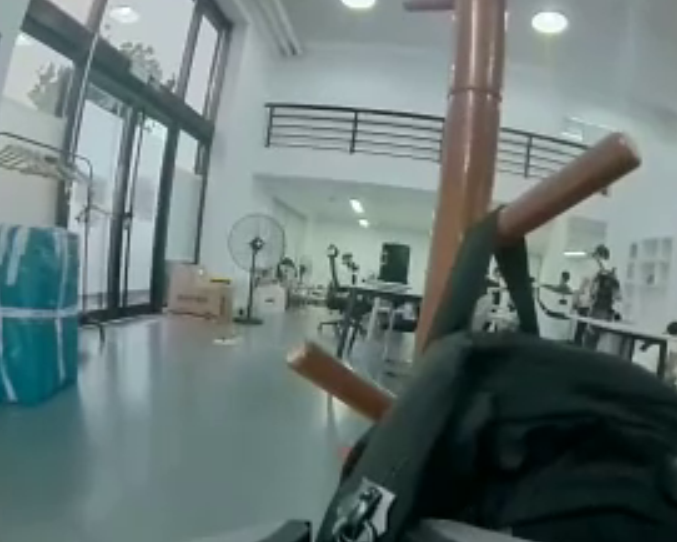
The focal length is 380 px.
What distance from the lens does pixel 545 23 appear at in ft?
14.275

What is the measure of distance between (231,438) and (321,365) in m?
1.735

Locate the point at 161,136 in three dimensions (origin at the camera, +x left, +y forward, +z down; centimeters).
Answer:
(208.2, 427.1, -164.7)

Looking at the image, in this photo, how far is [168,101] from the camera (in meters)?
4.115

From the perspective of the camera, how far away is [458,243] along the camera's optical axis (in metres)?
0.206

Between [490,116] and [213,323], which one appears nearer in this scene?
[490,116]

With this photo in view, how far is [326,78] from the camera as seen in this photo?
237.53 inches

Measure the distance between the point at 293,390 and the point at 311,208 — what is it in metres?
4.322

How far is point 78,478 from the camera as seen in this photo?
1150 mm

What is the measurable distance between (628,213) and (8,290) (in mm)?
6275

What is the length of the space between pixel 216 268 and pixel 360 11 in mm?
4325

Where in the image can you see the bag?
[553,460]

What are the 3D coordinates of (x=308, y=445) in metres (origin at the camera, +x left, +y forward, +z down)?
(0.150, 1.680, 0.836)

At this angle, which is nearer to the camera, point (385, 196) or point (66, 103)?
point (66, 103)

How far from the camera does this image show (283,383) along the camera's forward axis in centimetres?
253.0

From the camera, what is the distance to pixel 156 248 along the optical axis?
4.407 m

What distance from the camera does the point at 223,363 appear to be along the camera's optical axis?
110.72 inches
